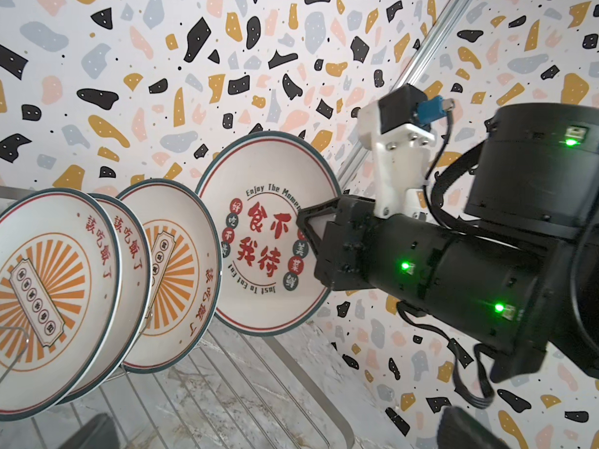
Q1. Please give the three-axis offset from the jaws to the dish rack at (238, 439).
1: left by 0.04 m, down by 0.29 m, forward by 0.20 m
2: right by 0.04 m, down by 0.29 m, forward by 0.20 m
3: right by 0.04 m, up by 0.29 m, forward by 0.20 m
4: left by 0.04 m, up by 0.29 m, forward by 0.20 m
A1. 1

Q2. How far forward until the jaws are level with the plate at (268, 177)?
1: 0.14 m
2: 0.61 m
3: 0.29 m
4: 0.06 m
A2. 3

